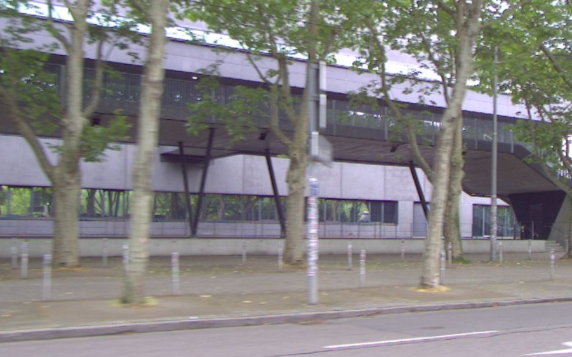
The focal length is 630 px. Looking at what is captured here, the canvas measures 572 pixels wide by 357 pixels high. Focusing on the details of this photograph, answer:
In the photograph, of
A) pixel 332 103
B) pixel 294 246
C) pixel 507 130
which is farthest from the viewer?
pixel 507 130

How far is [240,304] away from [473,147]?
87.8 ft

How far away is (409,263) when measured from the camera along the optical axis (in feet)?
70.7

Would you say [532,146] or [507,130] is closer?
[532,146]

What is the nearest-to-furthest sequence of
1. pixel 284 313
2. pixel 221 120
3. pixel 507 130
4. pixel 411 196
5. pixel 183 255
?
1. pixel 284 313
2. pixel 183 255
3. pixel 221 120
4. pixel 507 130
5. pixel 411 196

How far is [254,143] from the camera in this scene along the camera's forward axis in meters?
34.6

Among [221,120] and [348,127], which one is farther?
[348,127]

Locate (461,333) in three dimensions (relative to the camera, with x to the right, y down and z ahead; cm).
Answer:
(249, 211, 867)

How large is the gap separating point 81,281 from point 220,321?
5.20 m

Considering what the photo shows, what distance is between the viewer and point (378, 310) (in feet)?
38.3

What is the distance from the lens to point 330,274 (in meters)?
17.2

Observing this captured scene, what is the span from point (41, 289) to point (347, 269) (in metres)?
8.88

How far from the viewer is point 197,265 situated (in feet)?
63.5

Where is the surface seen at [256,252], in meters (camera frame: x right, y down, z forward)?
(-1.20, 2.95, 25.73)

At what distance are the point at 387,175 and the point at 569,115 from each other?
61.3 ft

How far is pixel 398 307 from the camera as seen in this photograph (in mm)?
12149

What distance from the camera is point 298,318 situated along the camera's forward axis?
10769mm

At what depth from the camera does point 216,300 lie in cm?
1201

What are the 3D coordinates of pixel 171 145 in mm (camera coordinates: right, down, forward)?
(-6591, -1803, 36436)

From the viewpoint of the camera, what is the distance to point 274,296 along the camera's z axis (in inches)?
508

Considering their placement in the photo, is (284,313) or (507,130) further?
(507,130)

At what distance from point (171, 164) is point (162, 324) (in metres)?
28.9

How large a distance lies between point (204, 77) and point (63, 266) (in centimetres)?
821
